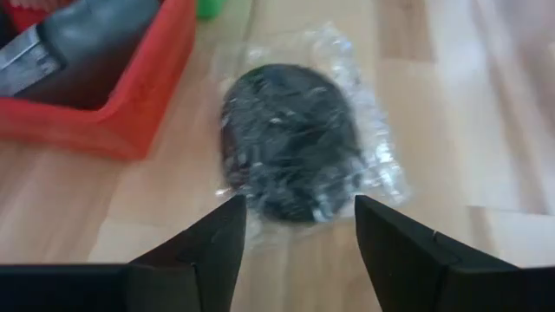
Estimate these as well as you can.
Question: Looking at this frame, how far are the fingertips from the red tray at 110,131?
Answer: Estimated at 0.079 m.

